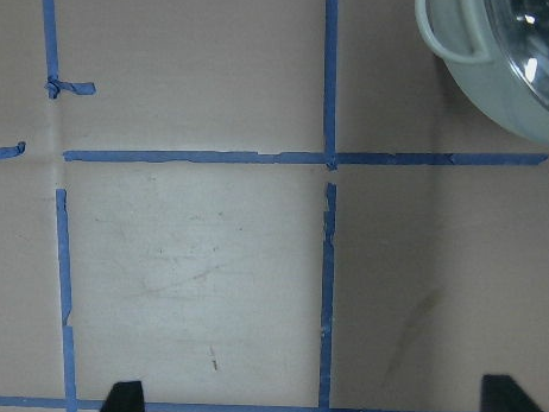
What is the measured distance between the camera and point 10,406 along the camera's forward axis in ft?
1.730

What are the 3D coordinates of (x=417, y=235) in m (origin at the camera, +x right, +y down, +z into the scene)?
(0.124, 0.026, 0.481)

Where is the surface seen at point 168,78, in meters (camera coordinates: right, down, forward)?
(-0.090, -0.108, 0.463)

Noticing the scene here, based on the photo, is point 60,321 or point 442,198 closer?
point 442,198

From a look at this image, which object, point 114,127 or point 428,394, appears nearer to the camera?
point 114,127

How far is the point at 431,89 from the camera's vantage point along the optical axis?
0.456 m

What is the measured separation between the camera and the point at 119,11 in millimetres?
453

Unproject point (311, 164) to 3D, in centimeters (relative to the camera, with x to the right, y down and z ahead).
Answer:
(3.2, -3.6, 47.2)

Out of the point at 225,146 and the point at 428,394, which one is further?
the point at 428,394

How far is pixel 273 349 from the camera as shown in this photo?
0.505 metres

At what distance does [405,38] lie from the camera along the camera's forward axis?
44.9 centimetres

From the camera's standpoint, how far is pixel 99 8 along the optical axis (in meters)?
0.453

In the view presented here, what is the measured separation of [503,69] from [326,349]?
0.948 feet

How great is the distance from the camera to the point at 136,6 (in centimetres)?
45.2

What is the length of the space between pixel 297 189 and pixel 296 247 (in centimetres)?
5.2

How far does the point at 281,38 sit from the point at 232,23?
0.139ft

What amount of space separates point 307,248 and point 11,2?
328 mm

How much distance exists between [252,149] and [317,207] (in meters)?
0.076

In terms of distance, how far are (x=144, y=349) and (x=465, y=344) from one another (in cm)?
29.2

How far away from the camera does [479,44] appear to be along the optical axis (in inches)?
13.17

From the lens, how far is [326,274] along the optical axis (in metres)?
0.490
